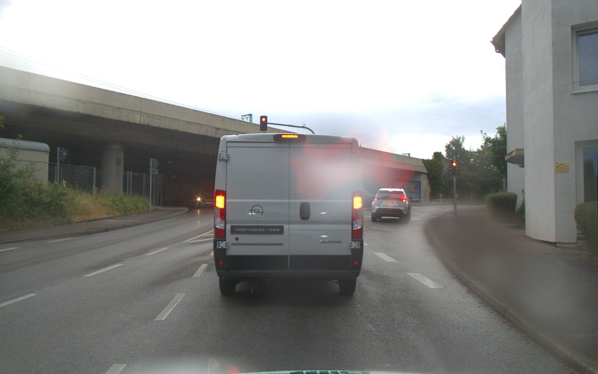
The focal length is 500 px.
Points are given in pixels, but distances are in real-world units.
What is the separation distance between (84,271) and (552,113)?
11.5m

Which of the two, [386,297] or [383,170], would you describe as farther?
[383,170]

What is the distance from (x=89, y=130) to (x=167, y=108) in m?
5.49

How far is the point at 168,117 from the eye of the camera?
36.4 meters

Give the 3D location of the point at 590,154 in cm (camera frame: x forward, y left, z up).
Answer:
(1472, -841, 82)

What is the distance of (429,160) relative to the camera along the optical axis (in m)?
72.9

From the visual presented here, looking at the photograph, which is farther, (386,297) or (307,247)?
(386,297)

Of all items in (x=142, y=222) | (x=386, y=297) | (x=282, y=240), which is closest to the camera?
(x=282, y=240)

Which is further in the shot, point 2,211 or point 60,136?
point 60,136

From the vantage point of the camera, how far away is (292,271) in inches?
259

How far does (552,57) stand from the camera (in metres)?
12.8

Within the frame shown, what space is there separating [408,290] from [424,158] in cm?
6596

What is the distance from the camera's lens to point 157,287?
312 inches

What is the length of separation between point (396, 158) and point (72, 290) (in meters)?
59.4

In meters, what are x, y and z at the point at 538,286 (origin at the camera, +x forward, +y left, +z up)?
(7.39, -3.44, -1.44)

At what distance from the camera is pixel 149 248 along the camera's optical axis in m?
13.4

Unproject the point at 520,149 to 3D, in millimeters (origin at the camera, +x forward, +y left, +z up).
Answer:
(16661, -7170, 1101)

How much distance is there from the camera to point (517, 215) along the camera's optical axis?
20.9 metres

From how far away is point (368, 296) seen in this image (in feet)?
21.7

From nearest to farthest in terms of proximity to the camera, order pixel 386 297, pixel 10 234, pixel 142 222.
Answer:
1. pixel 386 297
2. pixel 10 234
3. pixel 142 222

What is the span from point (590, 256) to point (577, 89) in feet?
14.3

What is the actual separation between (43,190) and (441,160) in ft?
207

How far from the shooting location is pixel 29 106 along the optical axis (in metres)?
28.9
